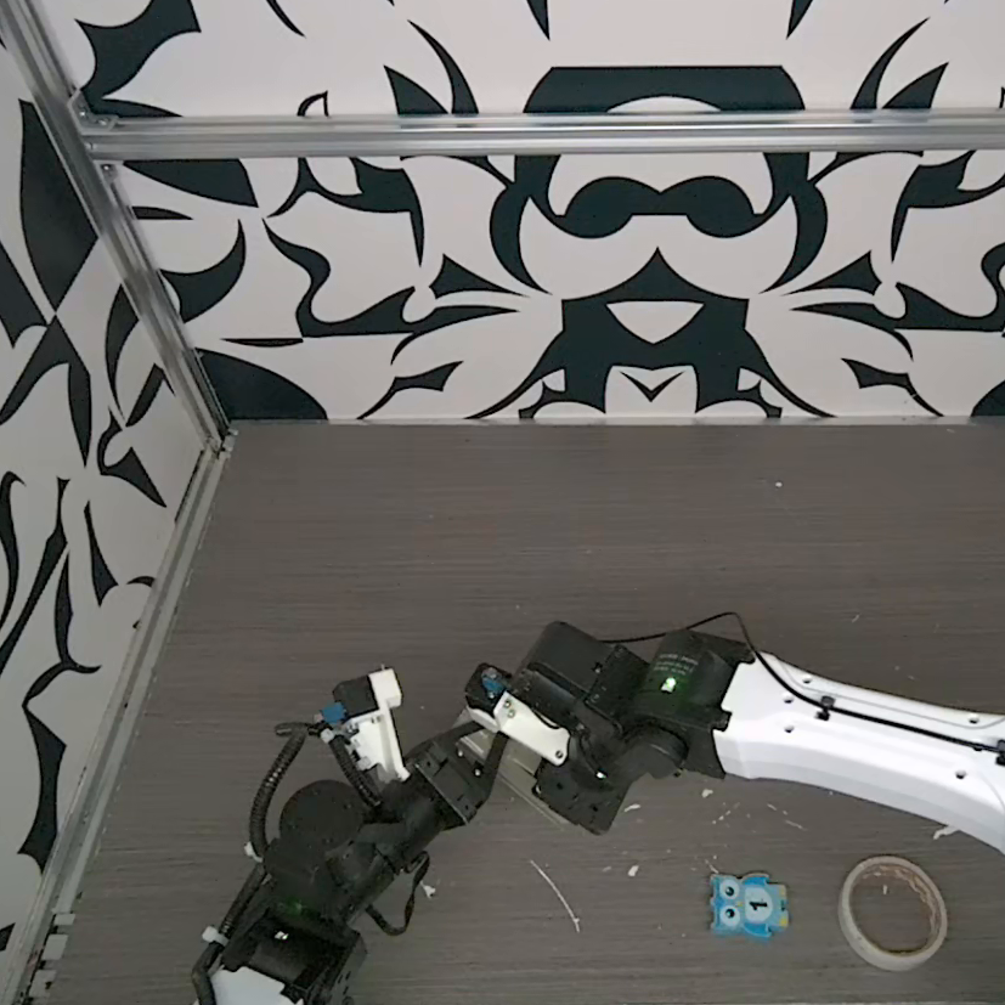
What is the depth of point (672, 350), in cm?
116.7
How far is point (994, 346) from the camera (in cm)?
119.2
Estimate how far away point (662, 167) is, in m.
0.996
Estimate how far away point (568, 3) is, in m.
0.866
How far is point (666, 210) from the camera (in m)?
1.027
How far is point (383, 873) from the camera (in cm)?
69.1
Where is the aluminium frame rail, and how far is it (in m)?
(379, 126), 0.951 m
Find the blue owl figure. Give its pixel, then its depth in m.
(756, 903), 0.828 m
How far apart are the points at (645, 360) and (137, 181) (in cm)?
61.3
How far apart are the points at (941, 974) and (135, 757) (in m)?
0.807
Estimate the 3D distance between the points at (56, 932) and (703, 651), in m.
0.702
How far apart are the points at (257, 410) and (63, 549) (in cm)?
35.9
